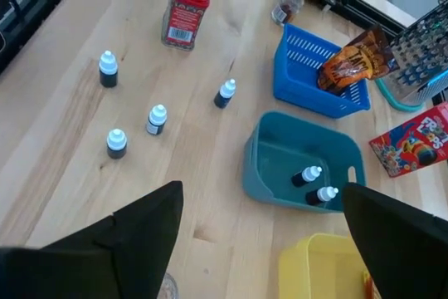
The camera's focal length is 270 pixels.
Q1. If the gripper were to line up with the blue tray @ (295, 57), would it shift left or right?
A1. right

Q2. How much should the hand move in the plane perpendicular to the gripper's axis to point right at the brown packet? In metres, please. Number only. Use signs: + is left and up.
A2. (-0.166, 0.040)

Q3. Does the extended centerline of the gripper come within 0.04 m of the grey-blue tray @ (258, 179)?
A3. No.

Q4. What's the vertical misalignment between the gripper heading and the blue tray @ (295, 57), seen in the wrist cam? In metres, please. Number only. Positive means up.
A4. 0.038

Q5. How far ahead of the fingertips is the blue tray @ (295, 57), measured along the gripper's pointing direction? In metres, please. Number only.
A5. 0.391

